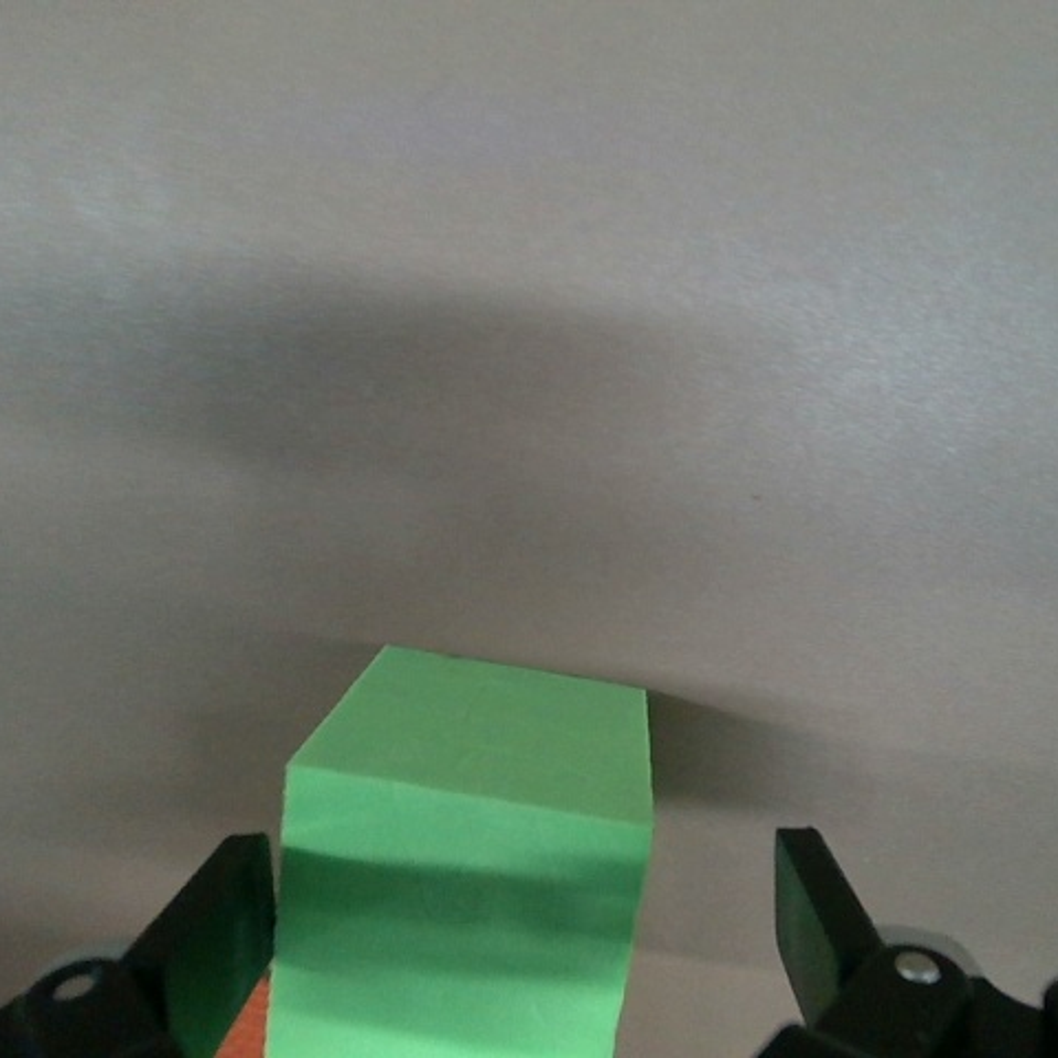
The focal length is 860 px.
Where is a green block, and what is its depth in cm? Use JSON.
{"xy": [468, 803], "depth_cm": 13.5}
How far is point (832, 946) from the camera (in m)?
0.115
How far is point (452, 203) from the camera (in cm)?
17.2
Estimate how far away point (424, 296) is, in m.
0.177
